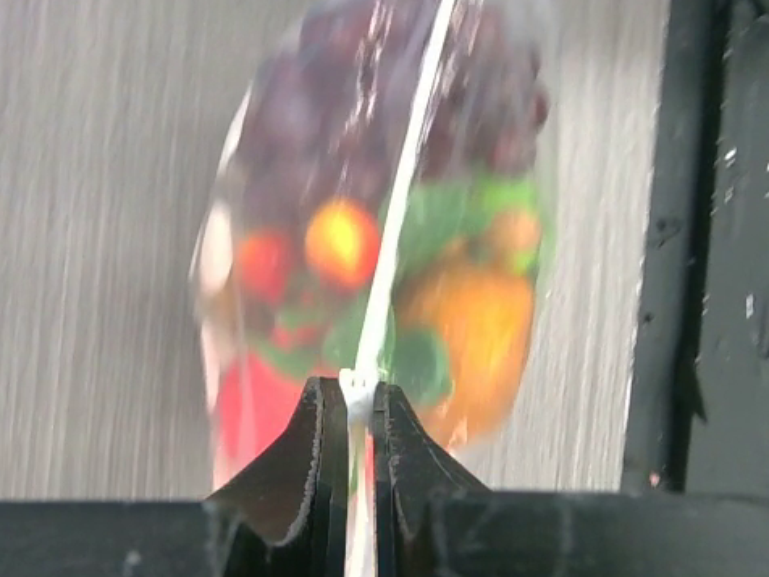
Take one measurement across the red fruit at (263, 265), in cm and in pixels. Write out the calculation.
Actual span: about 2.2 cm
Edges: (252, 296), (276, 232)
Apparent span = sqrt((276 - 252)^2 + (296 - 232)^2) = 68 px
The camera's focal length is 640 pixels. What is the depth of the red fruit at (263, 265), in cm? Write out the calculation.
Depth = focal length * actual span / apparent span = 640 * 2.2 / 68 = 20.7 cm
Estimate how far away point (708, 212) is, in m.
0.392
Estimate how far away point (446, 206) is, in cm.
19.6
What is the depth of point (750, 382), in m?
0.389
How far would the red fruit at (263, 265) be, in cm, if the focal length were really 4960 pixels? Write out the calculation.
Depth = focal length * actual span / apparent span = 4960 * 2.2 / 68 = 160.5 cm
